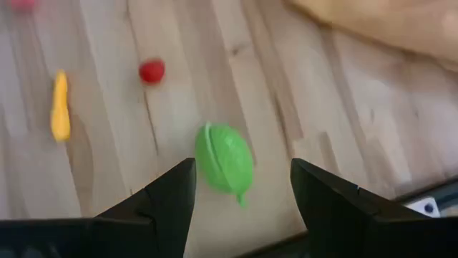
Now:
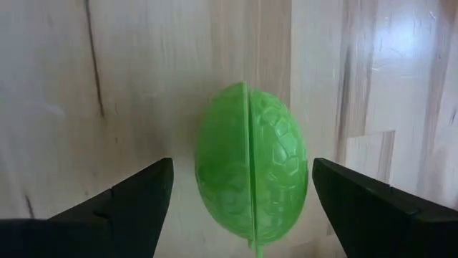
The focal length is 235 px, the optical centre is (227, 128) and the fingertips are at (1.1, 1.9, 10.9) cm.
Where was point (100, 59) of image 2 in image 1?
[155, 127]
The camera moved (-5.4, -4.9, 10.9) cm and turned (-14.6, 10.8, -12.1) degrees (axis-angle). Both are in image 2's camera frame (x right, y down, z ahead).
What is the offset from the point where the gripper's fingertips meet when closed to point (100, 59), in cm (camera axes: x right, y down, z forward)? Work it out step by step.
Same point in image 1: (155, 127)
Lens distortion: small, but the parallax is too slight for a reliable depth
Depth ≈ 10.0 cm
Right of the camera = (x − centre x) × depth ÷ focal length = (100 − 227) × 10.0 ÷ 235 = -5.4 cm
Down from the camera = (y − centre y) × depth ÷ focal length = (59 − 128) × 10.0 ÷ 235 = -2.9 cm
Offset = (right, down, depth) − fingertips = (-5.4, -2.9, 10.0) − (1.1, 1.9, 10.9) = (-6.5, -4.8, -0.9) cm
If I closed now, would that point be between the fingertips? no
